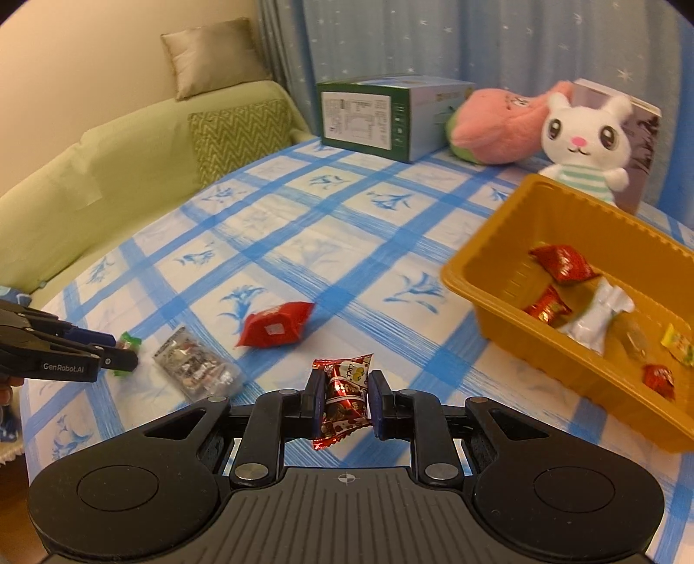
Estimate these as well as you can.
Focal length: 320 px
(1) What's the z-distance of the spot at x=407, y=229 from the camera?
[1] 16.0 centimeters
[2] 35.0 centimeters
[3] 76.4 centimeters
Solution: 2
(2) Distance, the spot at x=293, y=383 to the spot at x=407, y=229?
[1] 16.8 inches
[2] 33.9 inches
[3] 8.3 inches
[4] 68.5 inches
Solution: 3
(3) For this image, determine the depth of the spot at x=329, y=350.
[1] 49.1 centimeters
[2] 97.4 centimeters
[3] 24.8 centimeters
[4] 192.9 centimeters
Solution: 3
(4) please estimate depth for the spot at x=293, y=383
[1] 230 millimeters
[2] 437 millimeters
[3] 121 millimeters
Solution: 1
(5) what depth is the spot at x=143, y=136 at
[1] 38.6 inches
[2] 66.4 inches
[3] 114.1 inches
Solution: 1
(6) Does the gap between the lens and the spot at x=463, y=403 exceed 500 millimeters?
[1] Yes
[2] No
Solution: 2
